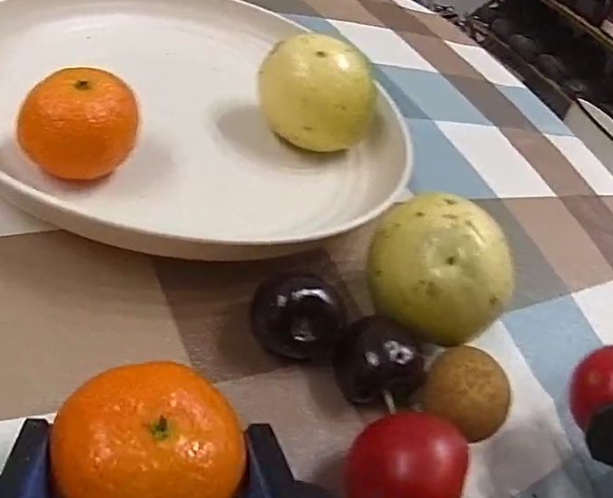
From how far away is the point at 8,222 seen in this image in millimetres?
160

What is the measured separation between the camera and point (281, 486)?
9.5cm

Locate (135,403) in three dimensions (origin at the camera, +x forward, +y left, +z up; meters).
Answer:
(0.098, 0.032, -0.030)

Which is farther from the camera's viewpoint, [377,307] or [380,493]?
[377,307]

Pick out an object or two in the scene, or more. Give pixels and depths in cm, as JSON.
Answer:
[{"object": "orange", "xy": [147, 454], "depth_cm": 9.3}, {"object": "cream plate", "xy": [162, 30], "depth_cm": 27.2}, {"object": "yellow-green fruit", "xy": [314, 91], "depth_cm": 20.5}]

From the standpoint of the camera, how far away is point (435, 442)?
4.93 inches

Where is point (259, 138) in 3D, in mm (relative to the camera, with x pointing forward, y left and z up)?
(232, 19, 47)

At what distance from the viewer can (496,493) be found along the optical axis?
0.16 metres

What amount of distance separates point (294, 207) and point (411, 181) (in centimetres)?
7.9

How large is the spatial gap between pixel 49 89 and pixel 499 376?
16.3 cm

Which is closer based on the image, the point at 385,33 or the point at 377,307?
the point at 377,307

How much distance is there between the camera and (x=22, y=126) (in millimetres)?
156

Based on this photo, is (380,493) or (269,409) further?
(269,409)

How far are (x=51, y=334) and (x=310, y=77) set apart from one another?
13.2 centimetres

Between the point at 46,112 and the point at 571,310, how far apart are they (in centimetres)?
23.7

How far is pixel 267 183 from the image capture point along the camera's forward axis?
21.2 cm

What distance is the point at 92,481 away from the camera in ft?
0.30

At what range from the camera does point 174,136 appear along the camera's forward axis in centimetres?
21.3
